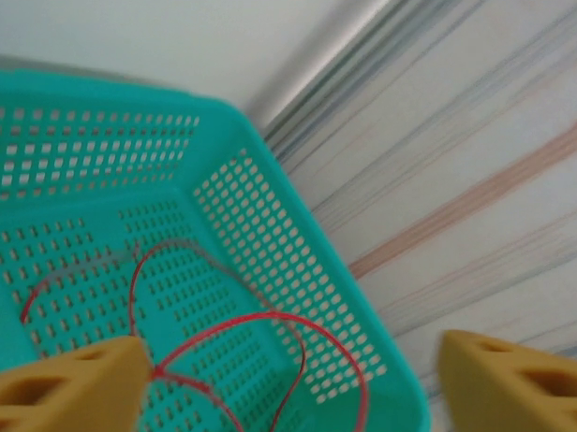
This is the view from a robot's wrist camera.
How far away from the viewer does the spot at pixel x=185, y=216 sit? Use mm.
384mm

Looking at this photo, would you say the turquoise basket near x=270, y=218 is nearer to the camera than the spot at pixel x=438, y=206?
Yes

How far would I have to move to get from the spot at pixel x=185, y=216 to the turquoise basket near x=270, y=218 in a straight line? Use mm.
93mm

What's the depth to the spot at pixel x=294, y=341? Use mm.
361mm

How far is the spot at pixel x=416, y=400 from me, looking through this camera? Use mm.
312mm

